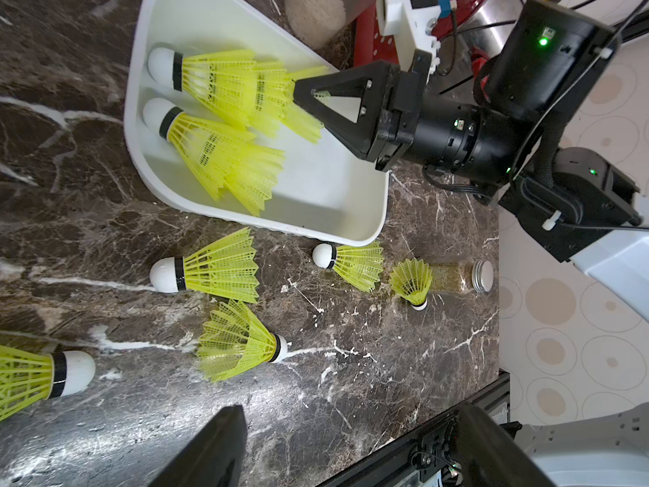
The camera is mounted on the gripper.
[request] With the neon yellow-green plastic shuttlecock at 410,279 as the fixed target, is the shallow white plastic storage box at 326,204 moved down or up in the image?
[reply] Down.
[request] Looking at the gripper camera image, is the neon yellow-green plastic shuttlecock wider than 10 cm? (yes/no)
[reply] No.
